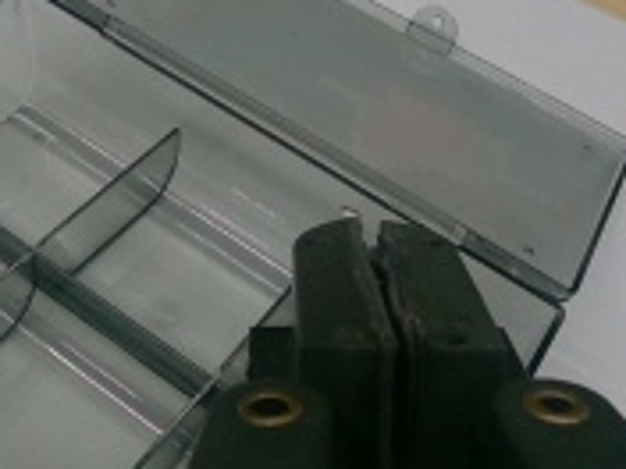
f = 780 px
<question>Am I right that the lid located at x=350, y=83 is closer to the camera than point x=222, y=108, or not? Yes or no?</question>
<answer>no</answer>
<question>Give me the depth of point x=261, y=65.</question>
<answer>The distance between the camera and point x=261, y=65 comes out to 29.1 cm.</answer>
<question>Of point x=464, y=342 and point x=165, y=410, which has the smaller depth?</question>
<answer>Of point x=464, y=342 and point x=165, y=410, the camera is closer to point x=464, y=342.</answer>
